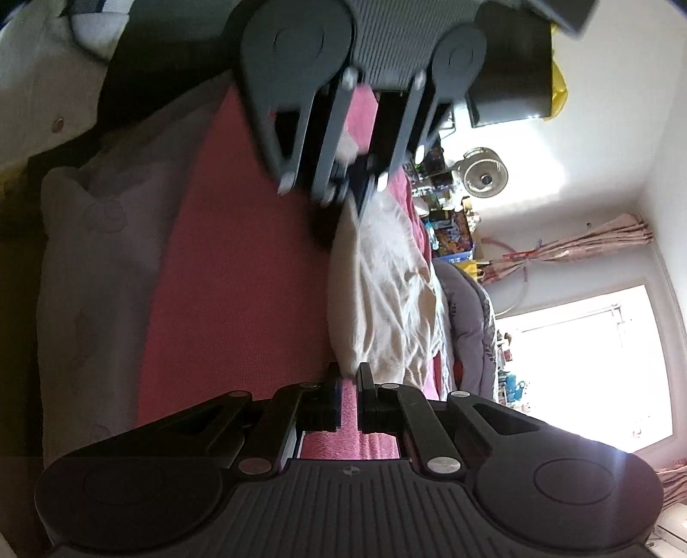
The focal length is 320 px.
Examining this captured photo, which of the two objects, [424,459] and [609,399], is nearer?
[424,459]

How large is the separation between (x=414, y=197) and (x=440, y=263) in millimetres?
697

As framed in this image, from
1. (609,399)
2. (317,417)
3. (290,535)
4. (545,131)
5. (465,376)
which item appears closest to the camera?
(290,535)

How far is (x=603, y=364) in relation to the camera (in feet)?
7.937

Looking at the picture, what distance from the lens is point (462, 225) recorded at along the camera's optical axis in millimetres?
2044

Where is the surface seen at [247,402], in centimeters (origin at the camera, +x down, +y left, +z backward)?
(3.0, 3.0, -8.4)

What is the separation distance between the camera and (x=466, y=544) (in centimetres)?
3.6

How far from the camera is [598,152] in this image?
157.3 cm

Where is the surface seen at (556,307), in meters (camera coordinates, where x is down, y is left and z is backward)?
(0.094, -1.778, -2.366)

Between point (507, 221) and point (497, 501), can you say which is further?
point (507, 221)

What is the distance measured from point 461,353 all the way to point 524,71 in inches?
53.73

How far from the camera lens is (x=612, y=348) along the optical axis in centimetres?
242.0

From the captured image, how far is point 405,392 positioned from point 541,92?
71.51 inches

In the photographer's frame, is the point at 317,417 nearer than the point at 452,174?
Yes

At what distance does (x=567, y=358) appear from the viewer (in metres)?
2.647

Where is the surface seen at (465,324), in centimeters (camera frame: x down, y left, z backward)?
(10.2, -41.9, -112.5)

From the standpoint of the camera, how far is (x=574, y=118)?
1.352m

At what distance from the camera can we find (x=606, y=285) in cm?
222.1

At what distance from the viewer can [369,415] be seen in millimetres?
88

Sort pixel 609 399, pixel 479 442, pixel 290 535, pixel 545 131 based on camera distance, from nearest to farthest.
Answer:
pixel 290 535
pixel 479 442
pixel 545 131
pixel 609 399

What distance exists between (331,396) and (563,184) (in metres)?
2.652

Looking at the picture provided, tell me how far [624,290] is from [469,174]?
7.310 feet

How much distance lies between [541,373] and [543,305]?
0.844m
